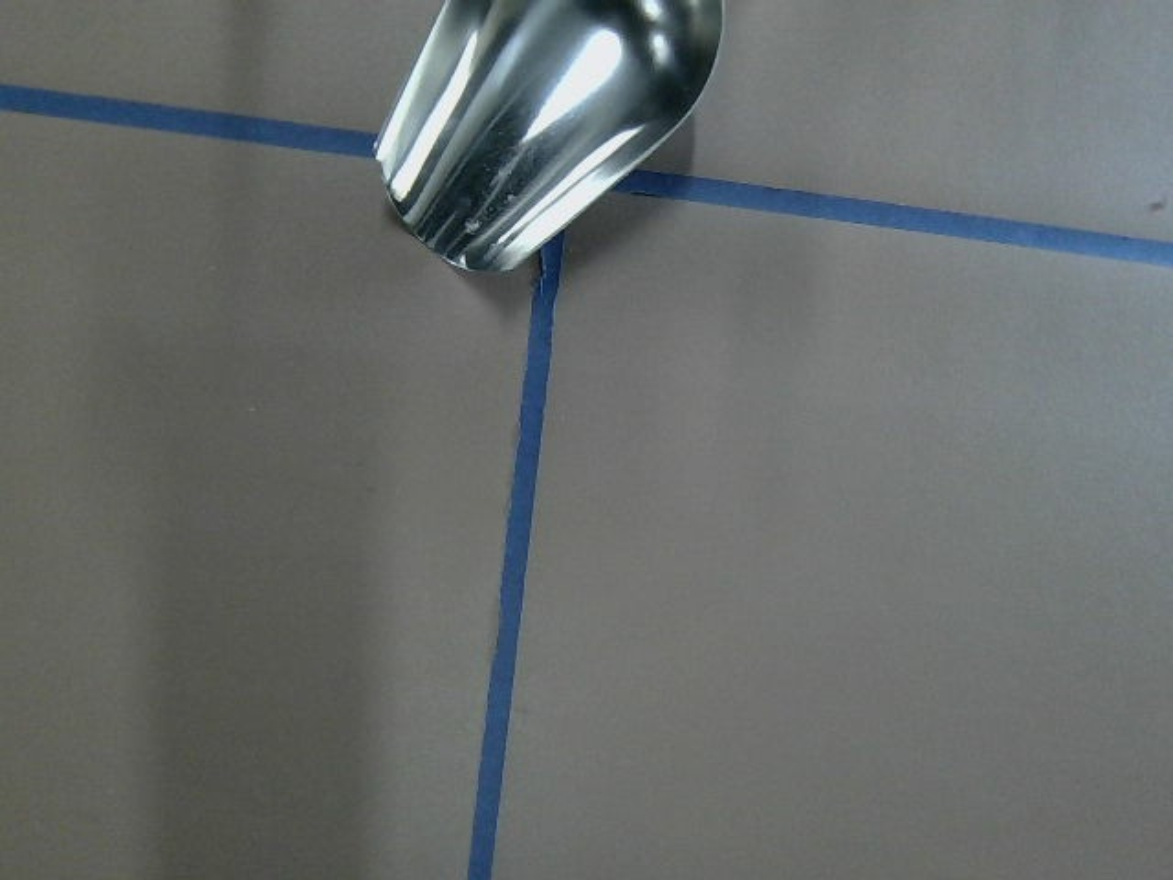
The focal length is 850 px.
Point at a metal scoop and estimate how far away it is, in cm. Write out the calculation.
Position in the image: (536, 99)
Edges: (380, 135), (666, 135)
Apparent size = 666 - 380 = 286 px
Real size ≈ 11.1 cm
Depth = focal length * real size / apparent size = 850 * 11.1 / 286 = 33.0 cm
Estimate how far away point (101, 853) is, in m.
0.350
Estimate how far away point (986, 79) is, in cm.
36.0
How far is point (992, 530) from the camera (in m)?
0.372
